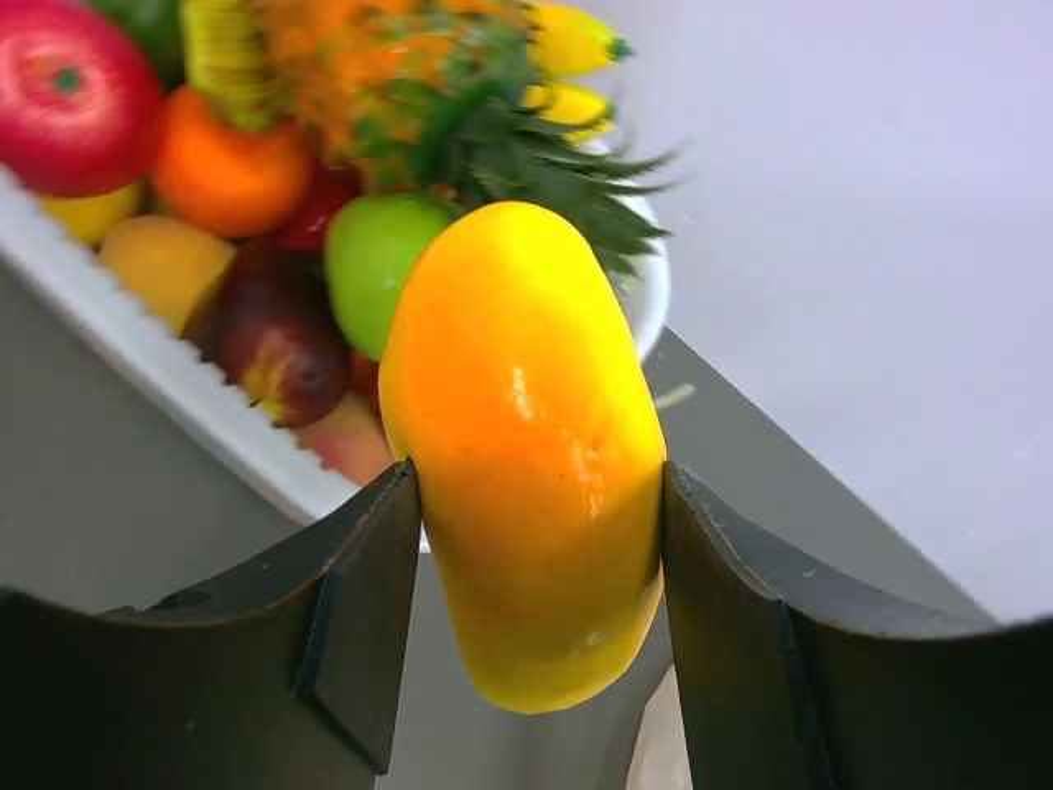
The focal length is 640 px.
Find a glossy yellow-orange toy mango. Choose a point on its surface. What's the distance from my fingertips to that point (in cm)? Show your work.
Where the fingertips would meet: pixel (539, 479), depth ≈ 14.9 cm
Glossy yellow-orange toy mango: pixel (519, 379), depth ≈ 13.0 cm
Forward = object depth - fingertip depth = 13.0 - 14.9 = -1.9 cm
Right of the fingertips ≈ -0.4 cm
Down from the fingertips ≈ -2.3 cm
Total distance = sqrt(forward^2 + right^2 + down^2) = sqrt((-1.9)^2 + (-0.4)^2 + (-2.3)^2) = 3.0 cm
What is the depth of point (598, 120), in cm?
31.0
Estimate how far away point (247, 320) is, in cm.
27.2
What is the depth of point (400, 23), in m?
0.219
